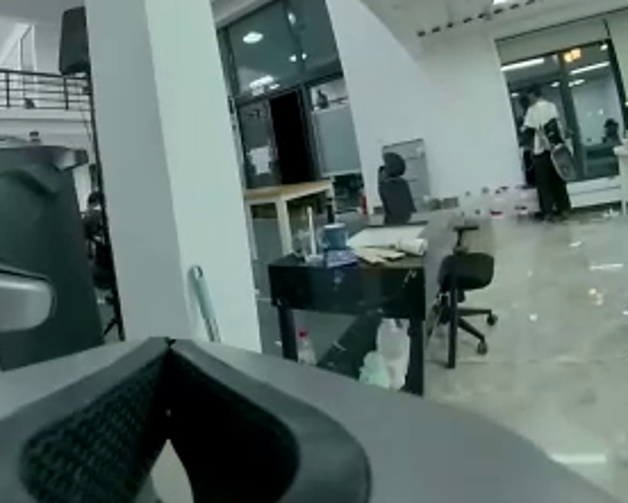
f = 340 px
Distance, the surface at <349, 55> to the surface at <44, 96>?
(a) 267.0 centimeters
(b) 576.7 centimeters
b
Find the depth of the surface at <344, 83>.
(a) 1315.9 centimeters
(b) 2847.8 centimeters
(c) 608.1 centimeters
c
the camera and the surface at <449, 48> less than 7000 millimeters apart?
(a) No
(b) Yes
b
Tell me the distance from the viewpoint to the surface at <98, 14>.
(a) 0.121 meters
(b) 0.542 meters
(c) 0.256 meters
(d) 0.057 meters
b
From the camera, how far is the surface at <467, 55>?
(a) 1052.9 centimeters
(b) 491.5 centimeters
b
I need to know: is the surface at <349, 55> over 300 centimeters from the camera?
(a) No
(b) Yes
b
